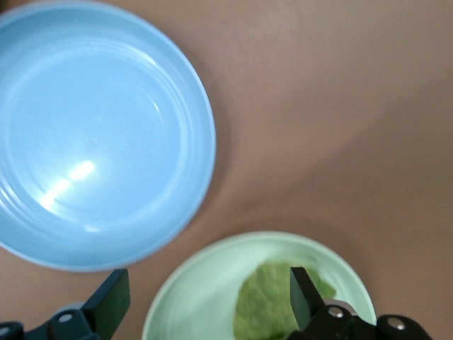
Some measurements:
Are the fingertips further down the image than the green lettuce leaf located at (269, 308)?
No.
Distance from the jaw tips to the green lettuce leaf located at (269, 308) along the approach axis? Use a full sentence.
The approach-axis offset between the TCP and the green lettuce leaf located at (269, 308) is 6.1 centimetres.
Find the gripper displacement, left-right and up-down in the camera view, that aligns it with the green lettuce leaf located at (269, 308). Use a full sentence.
Depth aside, aligning with the green lettuce leaf located at (269, 308) needs a move of 4.6 centimetres right and 6.5 centimetres down.
